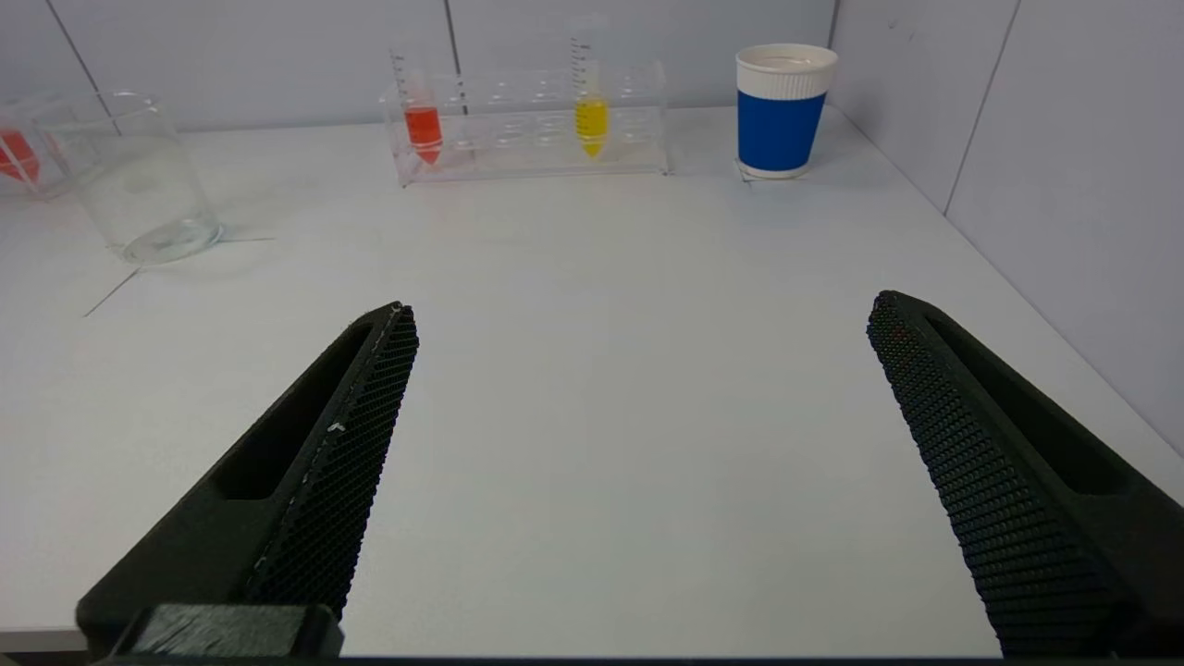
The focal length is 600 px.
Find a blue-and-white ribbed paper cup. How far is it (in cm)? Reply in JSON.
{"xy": [783, 70], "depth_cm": 43.9}
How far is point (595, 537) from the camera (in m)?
0.244
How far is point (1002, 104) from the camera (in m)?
0.370
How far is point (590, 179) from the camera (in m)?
0.519
